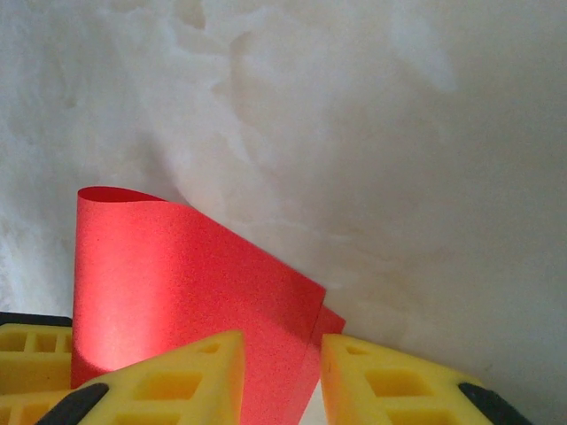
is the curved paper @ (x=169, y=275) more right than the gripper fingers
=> no
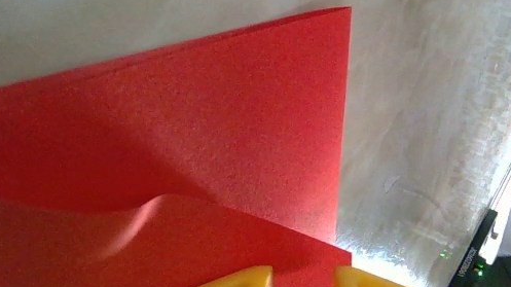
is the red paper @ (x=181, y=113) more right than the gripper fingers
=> no
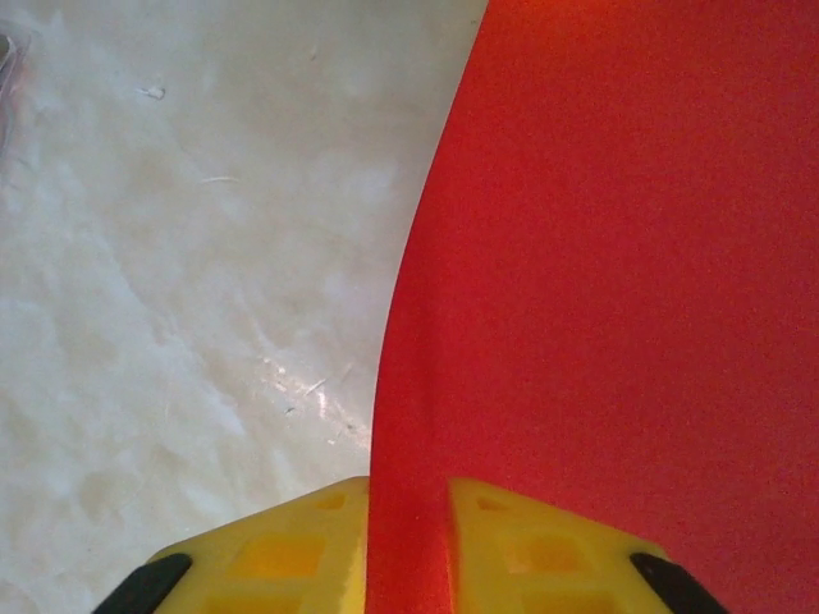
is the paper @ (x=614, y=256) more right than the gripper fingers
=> yes
